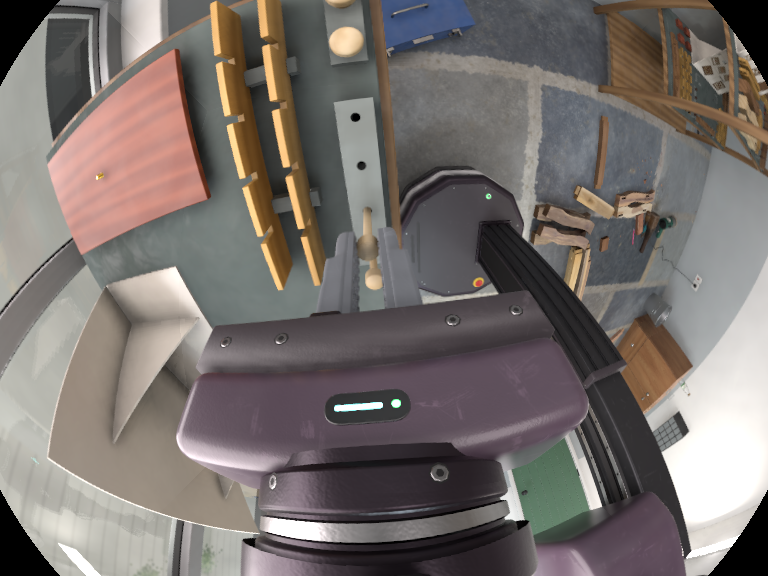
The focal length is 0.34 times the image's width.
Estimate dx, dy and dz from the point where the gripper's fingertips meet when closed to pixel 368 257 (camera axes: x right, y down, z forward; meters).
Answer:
(0.001, 0.010, -0.007)

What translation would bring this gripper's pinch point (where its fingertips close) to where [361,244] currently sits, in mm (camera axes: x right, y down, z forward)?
(-3, 2, -11)

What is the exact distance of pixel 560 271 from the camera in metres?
1.377

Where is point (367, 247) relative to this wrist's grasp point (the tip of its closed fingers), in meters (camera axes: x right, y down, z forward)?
(0.001, 0.004, -0.011)

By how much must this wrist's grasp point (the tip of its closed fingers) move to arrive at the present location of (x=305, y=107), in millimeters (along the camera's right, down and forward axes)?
(-54, -121, 11)

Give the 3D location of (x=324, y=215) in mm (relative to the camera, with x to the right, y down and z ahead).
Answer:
(-56, -68, 235)

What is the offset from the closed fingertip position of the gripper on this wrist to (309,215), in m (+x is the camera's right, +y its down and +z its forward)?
(-0.052, -0.033, 0.046)

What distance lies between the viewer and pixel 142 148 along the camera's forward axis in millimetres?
144

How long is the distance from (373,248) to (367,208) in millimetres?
66

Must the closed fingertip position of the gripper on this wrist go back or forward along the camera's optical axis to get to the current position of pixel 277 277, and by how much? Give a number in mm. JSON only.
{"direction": "forward", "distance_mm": 57}

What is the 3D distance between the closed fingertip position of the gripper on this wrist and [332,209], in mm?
92

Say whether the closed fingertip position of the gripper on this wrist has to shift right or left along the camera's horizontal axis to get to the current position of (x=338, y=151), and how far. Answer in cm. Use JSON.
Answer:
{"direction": "left", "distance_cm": 2.9}

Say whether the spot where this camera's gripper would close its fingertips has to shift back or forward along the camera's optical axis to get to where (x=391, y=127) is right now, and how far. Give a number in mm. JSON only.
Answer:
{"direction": "forward", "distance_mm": 44}

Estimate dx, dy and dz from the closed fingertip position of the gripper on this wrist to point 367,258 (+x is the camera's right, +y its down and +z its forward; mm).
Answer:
(0, 10, -7)

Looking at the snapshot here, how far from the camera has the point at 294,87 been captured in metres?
0.160

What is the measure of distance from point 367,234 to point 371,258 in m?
0.015

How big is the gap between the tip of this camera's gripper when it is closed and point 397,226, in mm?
115

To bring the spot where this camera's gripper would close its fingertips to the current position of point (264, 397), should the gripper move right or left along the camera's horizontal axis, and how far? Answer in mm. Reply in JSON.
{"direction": "left", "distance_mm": 19}

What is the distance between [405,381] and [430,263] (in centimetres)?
93.6

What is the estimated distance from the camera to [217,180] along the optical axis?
0.199 metres
